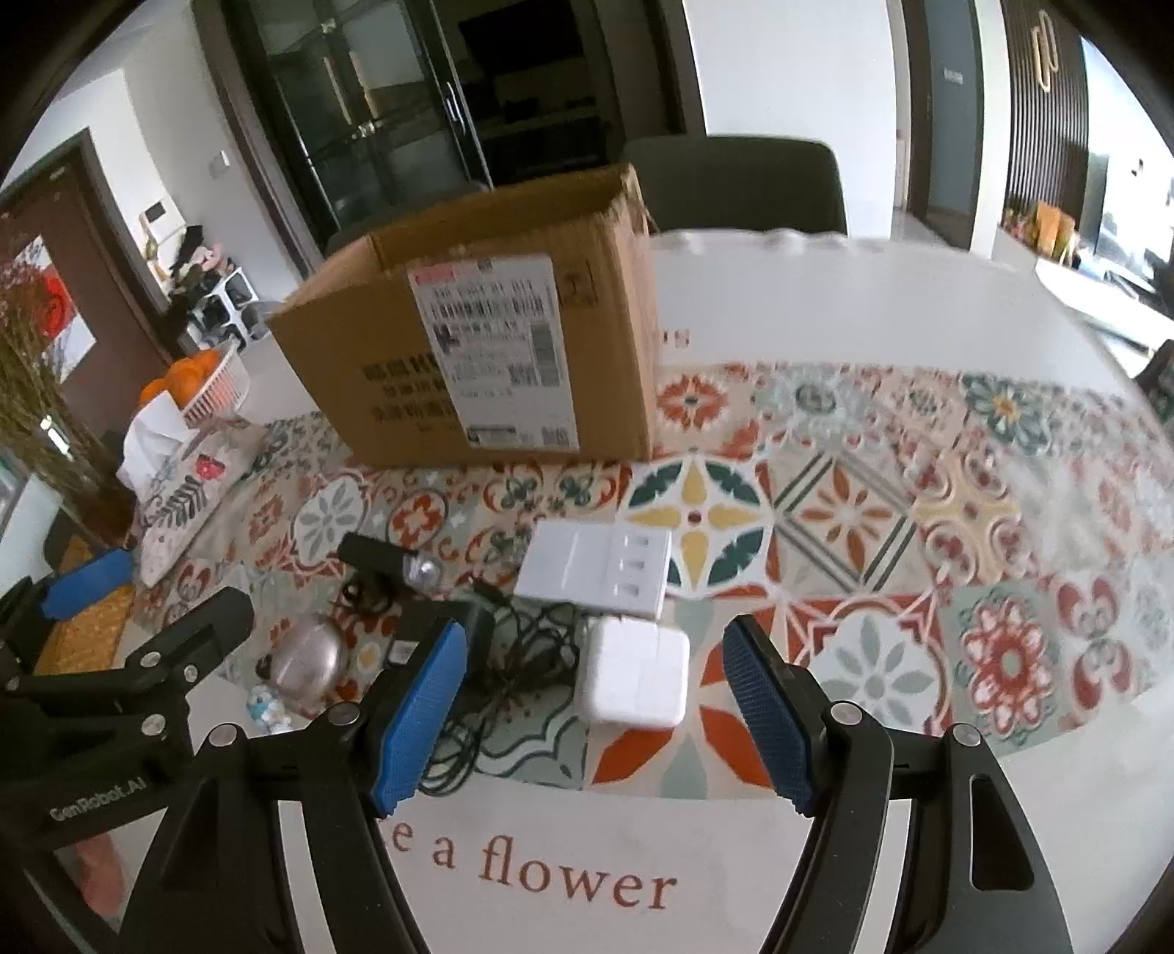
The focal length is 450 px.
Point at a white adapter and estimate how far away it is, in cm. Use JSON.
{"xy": [613, 568], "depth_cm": 22.7}
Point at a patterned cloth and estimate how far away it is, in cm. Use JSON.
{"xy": [960, 548], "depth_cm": 20.1}
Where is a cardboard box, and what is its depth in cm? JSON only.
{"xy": [536, 332], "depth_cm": 21.3}
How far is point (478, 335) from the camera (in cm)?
21.8
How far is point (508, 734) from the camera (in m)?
0.201
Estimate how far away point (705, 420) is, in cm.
29.8
